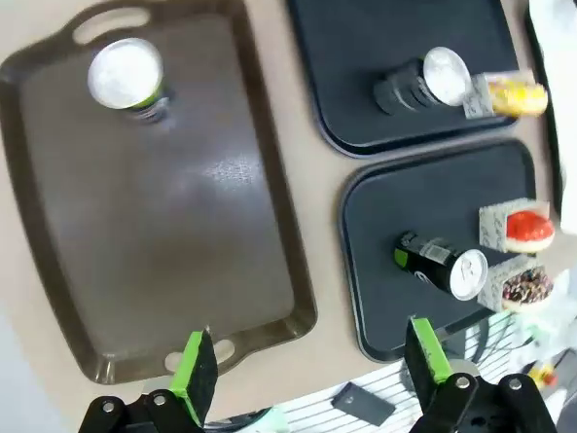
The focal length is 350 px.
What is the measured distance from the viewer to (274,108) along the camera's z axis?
1.187 ft

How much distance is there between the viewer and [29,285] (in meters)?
0.324

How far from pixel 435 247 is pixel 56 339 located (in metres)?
0.453

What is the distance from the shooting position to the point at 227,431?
0.535 m

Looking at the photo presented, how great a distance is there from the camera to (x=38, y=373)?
33.9 centimetres

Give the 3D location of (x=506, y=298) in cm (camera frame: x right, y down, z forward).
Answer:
(30.9, 11.2, 42.3)

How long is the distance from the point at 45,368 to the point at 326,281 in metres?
0.379

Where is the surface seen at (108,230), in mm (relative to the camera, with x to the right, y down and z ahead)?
(-190, 12, 337)

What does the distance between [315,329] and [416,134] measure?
0.892 ft

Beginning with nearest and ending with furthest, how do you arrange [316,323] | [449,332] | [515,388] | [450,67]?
[515,388] → [450,67] → [316,323] → [449,332]

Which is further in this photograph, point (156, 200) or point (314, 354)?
point (314, 354)

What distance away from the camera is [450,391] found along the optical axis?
0.084 metres

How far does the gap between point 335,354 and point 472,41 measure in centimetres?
47.1

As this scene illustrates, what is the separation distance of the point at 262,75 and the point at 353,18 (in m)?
0.138

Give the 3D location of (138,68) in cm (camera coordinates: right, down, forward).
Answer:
(-10.5, -10.5, 21.8)

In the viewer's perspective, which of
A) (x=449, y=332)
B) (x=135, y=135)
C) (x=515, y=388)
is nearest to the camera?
(x=515, y=388)

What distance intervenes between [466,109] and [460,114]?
0.011 m

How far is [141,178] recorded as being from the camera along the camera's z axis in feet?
1.109

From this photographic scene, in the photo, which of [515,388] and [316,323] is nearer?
[515,388]

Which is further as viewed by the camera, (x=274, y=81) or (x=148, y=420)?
(x=274, y=81)

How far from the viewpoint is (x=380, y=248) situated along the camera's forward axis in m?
0.418

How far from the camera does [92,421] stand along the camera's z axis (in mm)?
77

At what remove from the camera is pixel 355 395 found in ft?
2.051
